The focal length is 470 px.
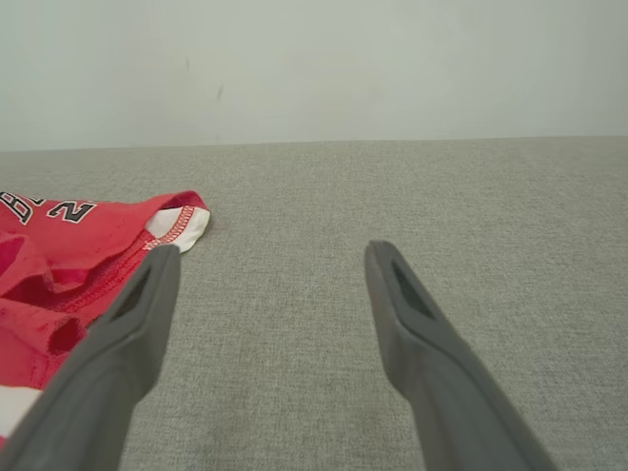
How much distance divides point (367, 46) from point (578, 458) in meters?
0.455

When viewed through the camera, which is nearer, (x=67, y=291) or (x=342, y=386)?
(x=342, y=386)

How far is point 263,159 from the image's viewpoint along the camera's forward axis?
1.206 ft

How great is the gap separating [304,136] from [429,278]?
36.9 centimetres

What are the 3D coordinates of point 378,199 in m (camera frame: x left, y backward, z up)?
(-0.041, -0.302, 0.023)

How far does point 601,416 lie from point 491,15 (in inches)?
17.53

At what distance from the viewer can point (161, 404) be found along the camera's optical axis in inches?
6.94

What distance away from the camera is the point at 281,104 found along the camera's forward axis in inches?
21.68

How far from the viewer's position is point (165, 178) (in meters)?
0.341

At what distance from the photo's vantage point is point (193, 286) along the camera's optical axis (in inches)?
9.10

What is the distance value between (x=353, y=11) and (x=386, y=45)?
1.98 inches

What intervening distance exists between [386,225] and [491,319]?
8.4 cm

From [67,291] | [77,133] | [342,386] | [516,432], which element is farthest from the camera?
[77,133]

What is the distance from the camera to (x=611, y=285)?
0.231 metres

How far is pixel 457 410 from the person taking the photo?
0.233 ft

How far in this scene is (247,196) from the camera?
1.006 feet

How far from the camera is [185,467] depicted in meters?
0.158

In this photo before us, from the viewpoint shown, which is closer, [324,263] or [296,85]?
[324,263]

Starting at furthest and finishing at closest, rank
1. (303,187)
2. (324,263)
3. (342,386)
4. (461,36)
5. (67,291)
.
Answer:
(461,36) → (303,187) → (324,263) → (67,291) → (342,386)

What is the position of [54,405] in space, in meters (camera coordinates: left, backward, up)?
(0.039, -0.067, -0.026)

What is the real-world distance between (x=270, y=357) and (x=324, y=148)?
234 mm

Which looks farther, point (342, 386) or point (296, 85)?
point (296, 85)

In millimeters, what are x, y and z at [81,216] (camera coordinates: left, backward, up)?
(134, -260, 11)
